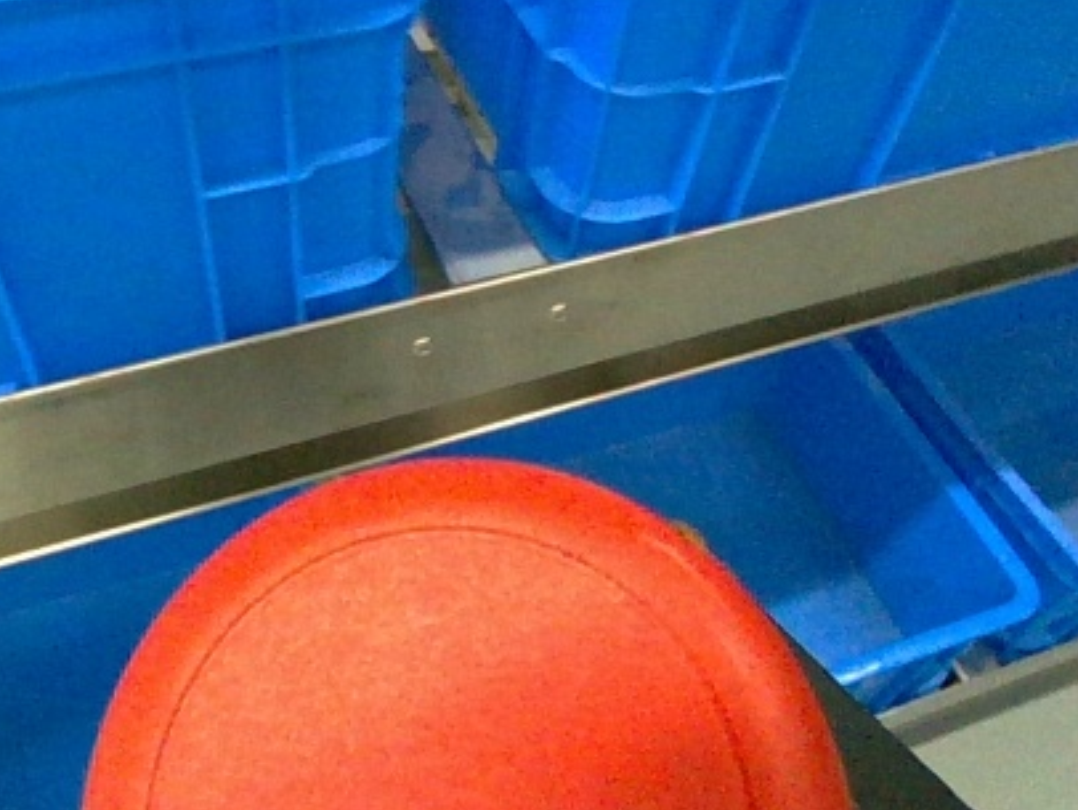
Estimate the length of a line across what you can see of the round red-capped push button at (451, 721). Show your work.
True size ~ 4.4 cm
Edge pixels: (104, 721), (824, 721)
Apparent size = 824 - 104 = 720 px
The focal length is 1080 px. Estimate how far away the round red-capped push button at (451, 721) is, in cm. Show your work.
Depth = focal length * true size / apparent size = 1080 * 4.4 / 720 = 6.6 cm
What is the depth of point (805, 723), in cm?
6.5
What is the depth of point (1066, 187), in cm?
48.1
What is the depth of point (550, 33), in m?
0.374
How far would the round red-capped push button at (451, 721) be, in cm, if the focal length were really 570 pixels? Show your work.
Depth = focal length * true size / apparent size = 570 * 4.4 / 720 = 3.5 cm
